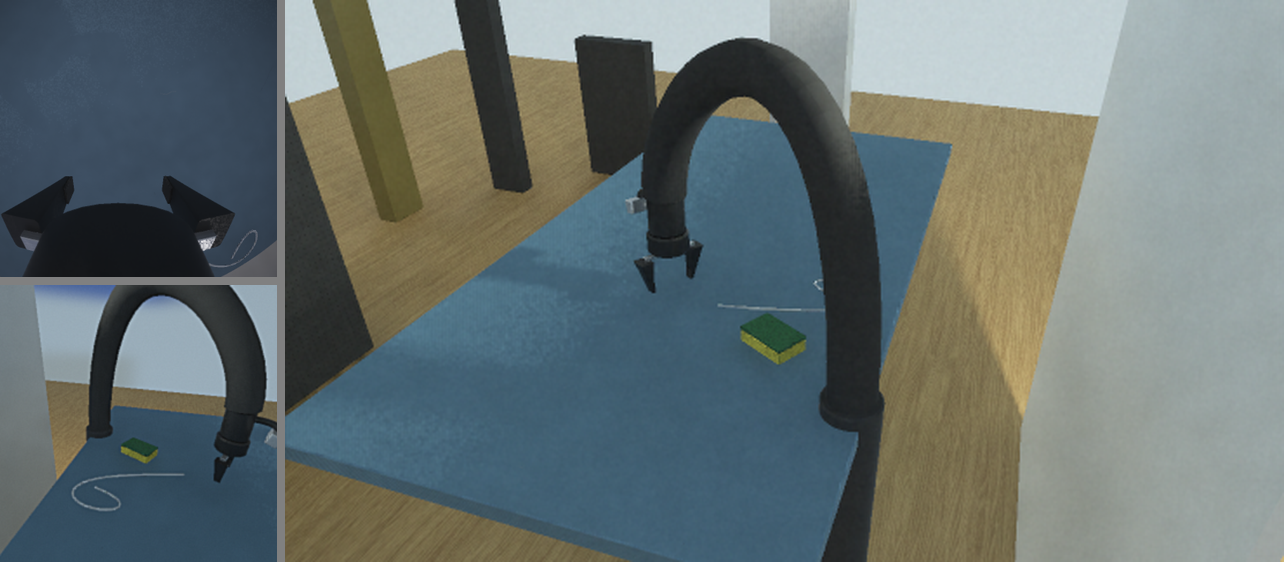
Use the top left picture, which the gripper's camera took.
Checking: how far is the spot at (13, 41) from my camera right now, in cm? 10
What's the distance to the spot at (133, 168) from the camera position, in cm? 15
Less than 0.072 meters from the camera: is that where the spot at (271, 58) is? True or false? False.
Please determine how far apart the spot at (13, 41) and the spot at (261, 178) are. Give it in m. 0.32
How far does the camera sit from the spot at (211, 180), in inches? 6
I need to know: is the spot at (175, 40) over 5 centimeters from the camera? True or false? True.
